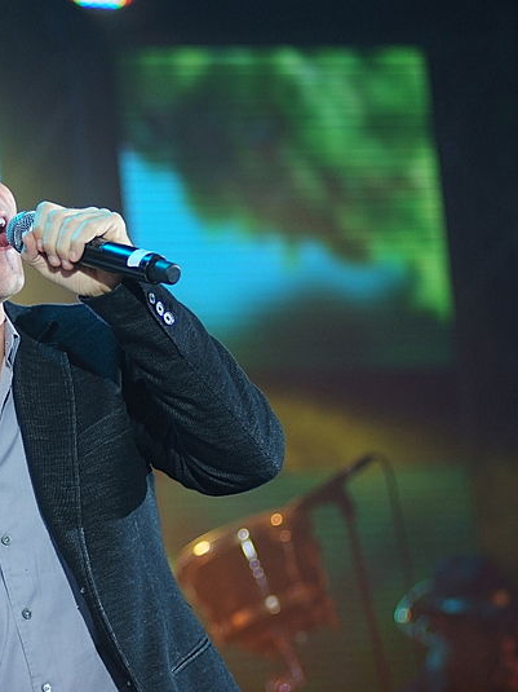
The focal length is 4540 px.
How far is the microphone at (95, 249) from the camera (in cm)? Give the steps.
Opposite edges: (5, 227), (180, 268)
True size parallel to the image plane ≈ 19.9 cm
Size in pixels = √((180 - 5)² + (268 - 227)²) = 180 px
Depth = focal length · true size / size in pixels = 4540 · 19.9 / 180 = 501.9 cm
